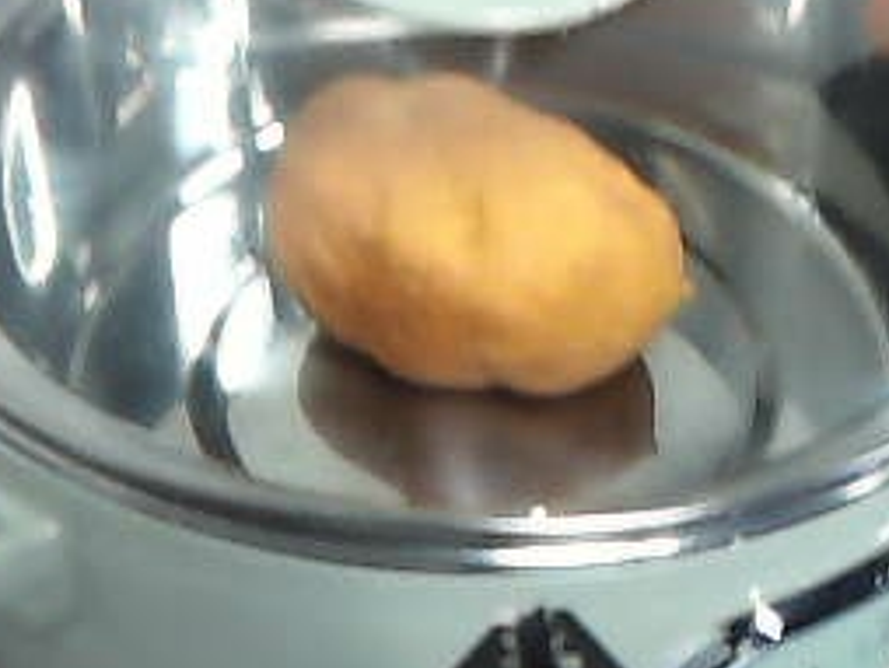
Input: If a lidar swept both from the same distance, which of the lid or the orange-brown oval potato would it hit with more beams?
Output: the lid
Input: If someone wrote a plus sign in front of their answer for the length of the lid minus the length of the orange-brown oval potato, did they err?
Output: no
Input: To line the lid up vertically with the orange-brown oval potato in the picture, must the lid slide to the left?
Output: yes
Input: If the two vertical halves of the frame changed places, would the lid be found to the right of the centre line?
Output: no
